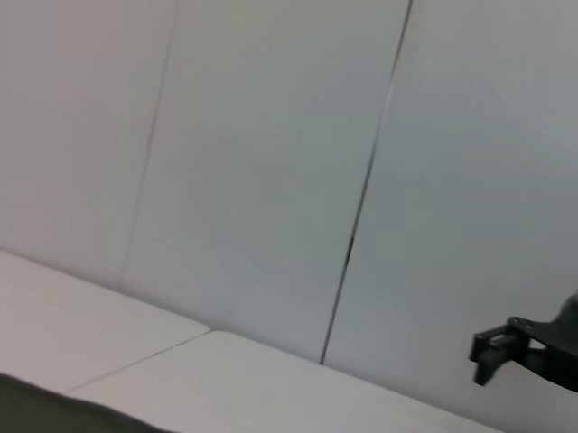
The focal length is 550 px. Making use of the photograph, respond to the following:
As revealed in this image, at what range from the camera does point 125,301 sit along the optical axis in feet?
3.04

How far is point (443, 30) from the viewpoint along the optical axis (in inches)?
30.96

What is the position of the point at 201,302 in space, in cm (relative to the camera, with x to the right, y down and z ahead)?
(-13.6, 13.8, 92.0)

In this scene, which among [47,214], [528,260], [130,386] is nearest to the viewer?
[130,386]

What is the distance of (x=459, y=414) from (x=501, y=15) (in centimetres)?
56.2

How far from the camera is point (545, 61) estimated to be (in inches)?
29.49

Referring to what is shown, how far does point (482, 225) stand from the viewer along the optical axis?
2.553 ft

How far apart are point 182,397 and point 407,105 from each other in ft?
1.65

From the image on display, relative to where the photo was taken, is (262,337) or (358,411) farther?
(262,337)

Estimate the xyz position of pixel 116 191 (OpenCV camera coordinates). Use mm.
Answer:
(-292, -50, 968)

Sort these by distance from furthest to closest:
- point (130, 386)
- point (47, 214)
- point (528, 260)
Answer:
point (47, 214) → point (528, 260) → point (130, 386)

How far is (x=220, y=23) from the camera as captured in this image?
0.90 meters

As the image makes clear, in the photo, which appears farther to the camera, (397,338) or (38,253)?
(38,253)

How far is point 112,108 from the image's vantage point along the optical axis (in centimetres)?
96.5

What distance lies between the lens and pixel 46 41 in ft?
3.29

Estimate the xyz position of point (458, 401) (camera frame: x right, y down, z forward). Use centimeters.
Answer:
(25.0, 26.0, 79.3)

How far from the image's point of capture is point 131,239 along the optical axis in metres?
0.96

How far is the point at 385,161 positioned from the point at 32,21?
0.69 metres

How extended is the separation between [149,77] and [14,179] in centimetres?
33.4

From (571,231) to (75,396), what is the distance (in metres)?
0.65

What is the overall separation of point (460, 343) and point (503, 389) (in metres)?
0.08

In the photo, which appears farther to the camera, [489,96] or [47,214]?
[47,214]

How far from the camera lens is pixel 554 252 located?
29.62 inches
